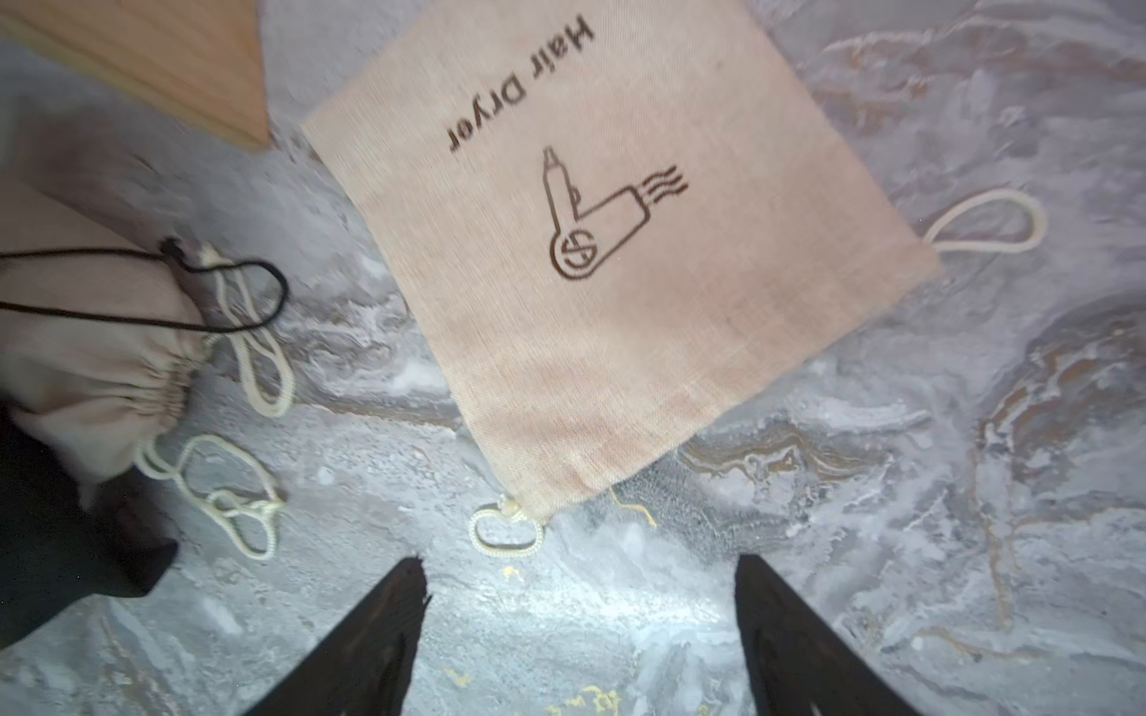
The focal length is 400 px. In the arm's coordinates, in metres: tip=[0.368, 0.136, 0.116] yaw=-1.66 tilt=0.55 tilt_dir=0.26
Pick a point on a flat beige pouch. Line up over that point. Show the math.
Flat beige pouch: pixel (619, 249)
Where the gripper would land: (616, 480)
Offset right in the image ≈ 0.001 m
Offset up in the image ≈ 0.102 m
Image right, in the arm's axes = (cos(yaw), sin(yaw)) = (cos(-1.66), sin(-1.66)) = (-0.089, -0.996)
Image up, in the arm's axes = (-sin(yaw), cos(yaw)) = (0.996, -0.089)
Move = offset right × image right + offset up × image up = 0.001 × (-0.089, -0.996) + 0.102 × (0.996, -0.089) = (0.102, -0.010) m
New position = tip + move = (0.368, 0.136) + (0.102, -0.010) = (0.470, 0.126) m
Distance to move = √(0.102² + (-0.010)²) = 0.102 m
Lined up to begin with (within 0.02 m)? 0.102 ≥ 0.02, so no
